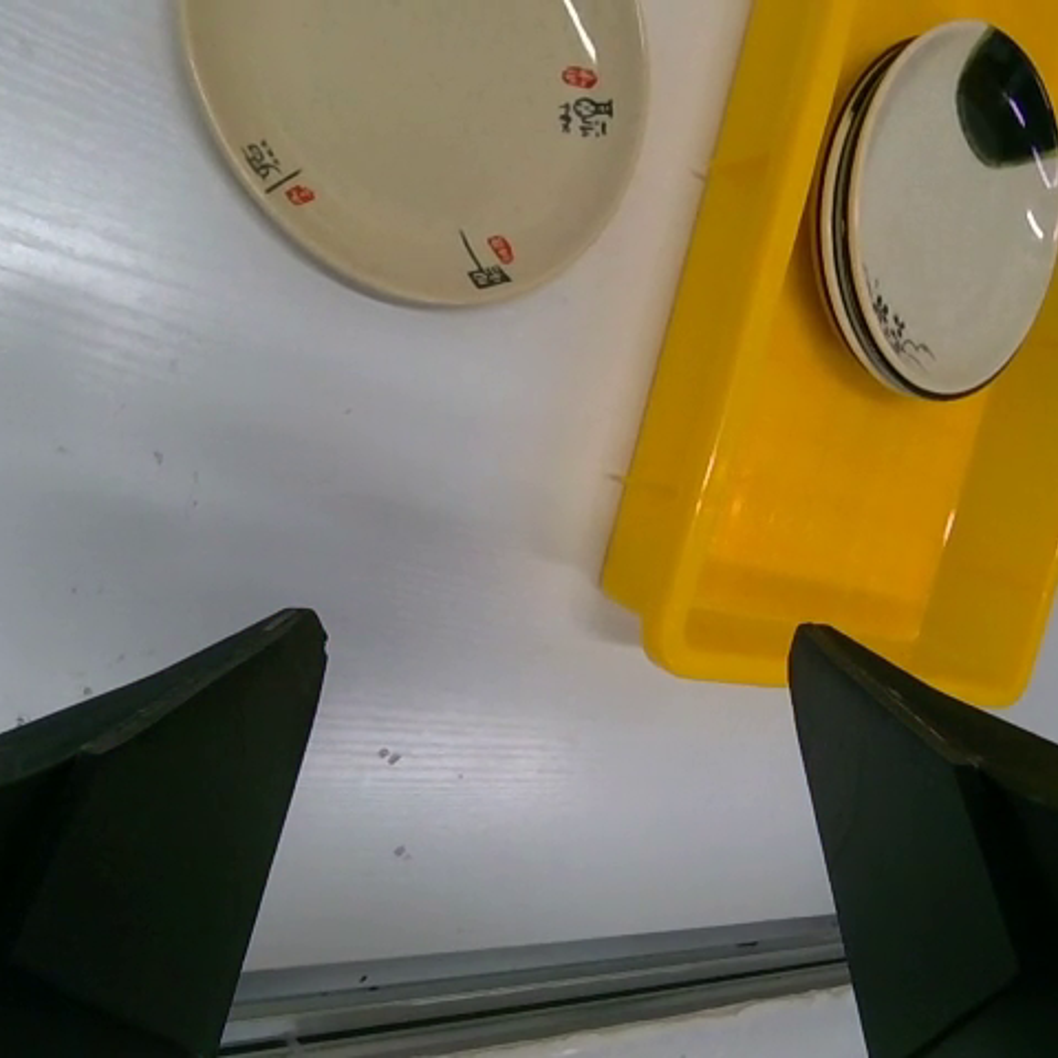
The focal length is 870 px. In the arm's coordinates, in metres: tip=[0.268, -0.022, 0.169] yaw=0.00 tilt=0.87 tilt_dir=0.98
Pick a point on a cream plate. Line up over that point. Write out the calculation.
Cream plate: at (441, 148)
Spot straight below the gripper: (299, 505)
Offset right in the picture: about 0.050 m
Offset up in the picture: about 0.114 m
Picture right, in the arm's axes = (cos(yaw), sin(yaw)) = (cos(0.00), sin(0.00)) = (1.000, 0.000)
Picture up, in the arm's axes = (-sin(yaw), cos(yaw)) = (0.000, 1.000)
Move = offset right * picture right + offset up * picture up = 0.050 * (1.000, 0.000) + 0.114 * (0.000, 1.000) = (0.050, 0.114) m
Goal = tip + move = (0.268, -0.022) + (0.050, 0.114) = (0.318, 0.092) m
Length of the move = sqrt(0.050^2 + 0.114^2) = 0.124 m
Already lined up (within 0.02 m)? 0.124 >= 0.02, so no
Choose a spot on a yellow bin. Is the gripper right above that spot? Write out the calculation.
Yellow bin: at (799, 494)
Spot straight below the gripper: (299, 505)
Offset right in the picture: about 0.227 m
Offset up in the picture: about -0.014 m
Picture right, in the arm's axes = (cos(yaw), sin(yaw)) = (cos(0.00), sin(0.00)) = (1.000, 0.000)
Picture up, in the arm's axes = (-sin(yaw), cos(yaw)) = (0.000, 1.000)
Move = offset right * picture right + offset up * picture up = 0.227 * (1.000, 0.000) + (-0.014) * (0.000, 1.000) = (0.227, -0.014) m
Goal = tip + move = (0.268, -0.022) + (0.227, -0.014) = (0.495, -0.036) m
Length of the move = sqrt(0.227^2 + (-0.014)^2) = 0.227 m
Lined up (within 0.02 m)? 0.227 >= 0.02, so no
